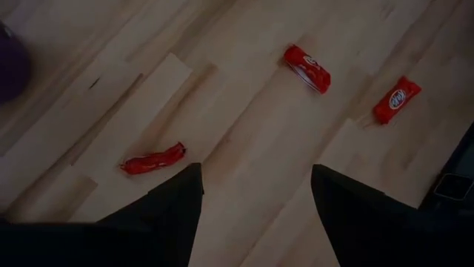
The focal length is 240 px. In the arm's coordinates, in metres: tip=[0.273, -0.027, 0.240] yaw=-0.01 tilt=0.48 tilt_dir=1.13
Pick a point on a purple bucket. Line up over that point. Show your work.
Purple bucket: at (15, 61)
Spot straight below the gripper: (211, 162)
Error right in the picture ≈ -0.230 m
Error up in the picture ≈ 0.118 m
Picture right, in the arm's axes = (cos(yaw), sin(yaw)) = (cos(-0.01), sin(-0.01)) = (1.000, -0.010)
Picture up, in the arm's axes = (-sin(yaw), cos(yaw)) = (0.010, 1.000)
Move = error right · picture right + error up · picture up = -0.230 · (1.000, -0.010) + 0.118 · (0.010, 1.000) = (-0.229, 0.120) m
Target = tip + move = (0.273, -0.027) + (-0.229, 0.120) = (0.044, 0.093) m
Distance to move = √((-0.229)² + 0.120²) = 0.259 m
Lined up before moving (within 0.02 m)? 0.259 ≥ 0.02, so no
